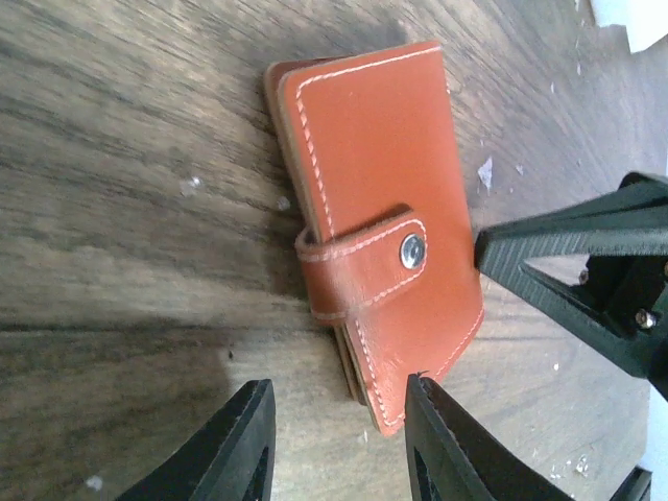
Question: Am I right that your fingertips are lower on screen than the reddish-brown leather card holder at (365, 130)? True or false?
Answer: True.

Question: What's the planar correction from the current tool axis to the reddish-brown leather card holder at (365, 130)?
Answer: To line the gripper up with the reddish-brown leather card holder at (365, 130) in its own frame, it should move 0.7 cm right and 5.6 cm up.

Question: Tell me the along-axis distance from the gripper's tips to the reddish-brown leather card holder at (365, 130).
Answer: Only counting the approach direction, the reddish-brown leather card holder at (365, 130) is forward of the fingertip plane by 3.8 cm.

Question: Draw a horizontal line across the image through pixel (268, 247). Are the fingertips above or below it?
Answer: The fingertips appear below pixel (268, 247) in the image.

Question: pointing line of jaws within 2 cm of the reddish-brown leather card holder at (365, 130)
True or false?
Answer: False.

